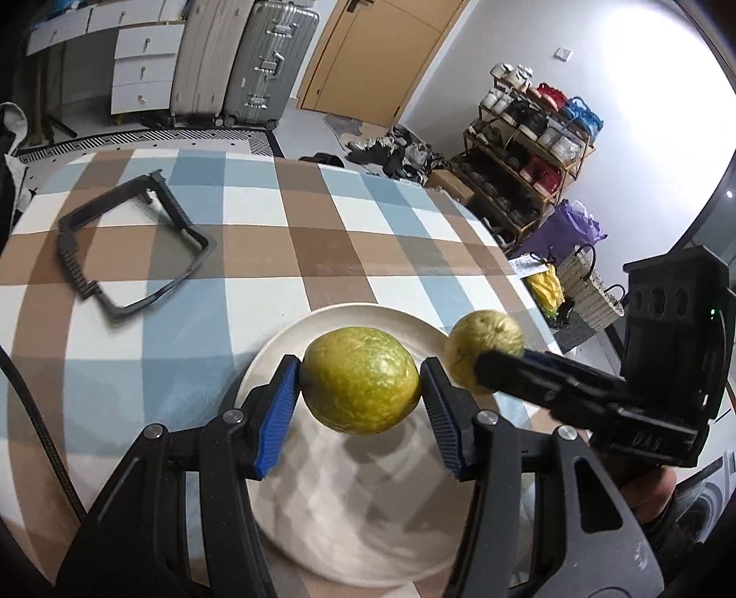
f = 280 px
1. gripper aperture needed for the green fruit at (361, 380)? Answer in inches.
1.8 inches
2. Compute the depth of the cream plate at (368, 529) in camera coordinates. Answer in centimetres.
12.9 centimetres
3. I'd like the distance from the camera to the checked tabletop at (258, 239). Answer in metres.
0.244 metres
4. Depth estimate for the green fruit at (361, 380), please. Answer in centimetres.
9.5 centimetres
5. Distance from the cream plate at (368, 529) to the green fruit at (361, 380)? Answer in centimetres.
12.3 centimetres
